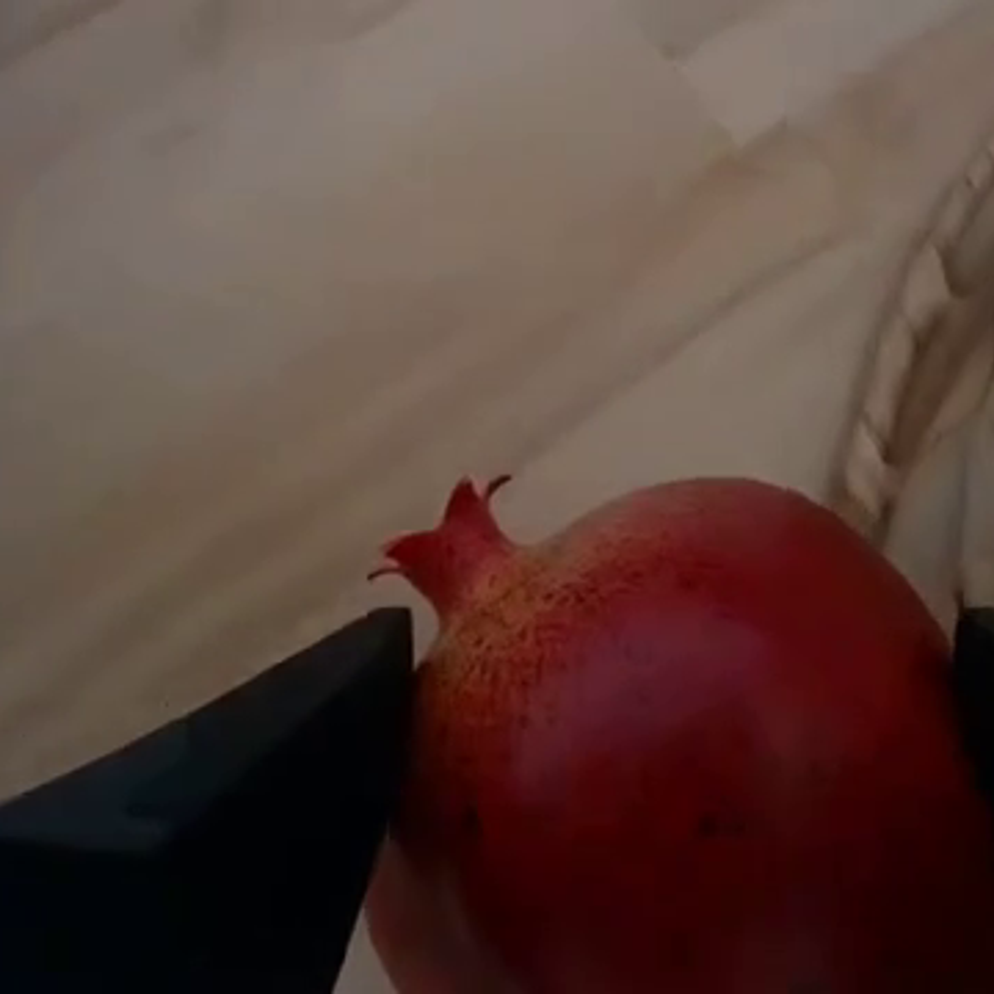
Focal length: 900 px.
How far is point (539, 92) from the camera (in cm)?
15.0
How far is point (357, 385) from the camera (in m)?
0.142
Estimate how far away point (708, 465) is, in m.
0.146
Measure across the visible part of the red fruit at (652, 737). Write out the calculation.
Actual size ≈ 5.5 cm
Edges: (415, 737), (956, 737)
Size in the image = 956 - 415 = 541 px
